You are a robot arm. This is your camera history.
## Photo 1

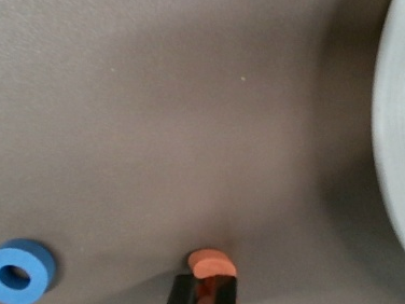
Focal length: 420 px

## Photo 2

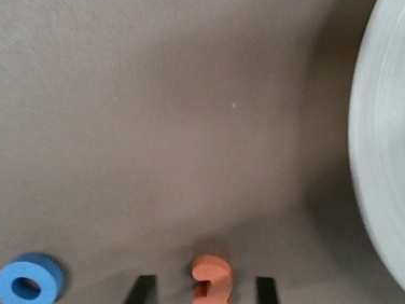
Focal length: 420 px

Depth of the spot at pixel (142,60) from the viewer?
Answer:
15.5 cm
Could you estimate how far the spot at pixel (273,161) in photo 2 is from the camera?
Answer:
16.4 cm
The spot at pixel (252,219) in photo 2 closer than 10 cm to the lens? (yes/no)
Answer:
No
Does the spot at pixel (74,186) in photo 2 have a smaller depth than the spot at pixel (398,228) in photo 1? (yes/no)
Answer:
No
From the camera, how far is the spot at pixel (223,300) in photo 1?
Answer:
13.9 cm
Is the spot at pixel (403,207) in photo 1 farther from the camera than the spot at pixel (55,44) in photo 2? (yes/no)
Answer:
No
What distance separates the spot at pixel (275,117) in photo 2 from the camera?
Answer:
15.9 cm
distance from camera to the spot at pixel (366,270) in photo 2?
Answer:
17.7 cm
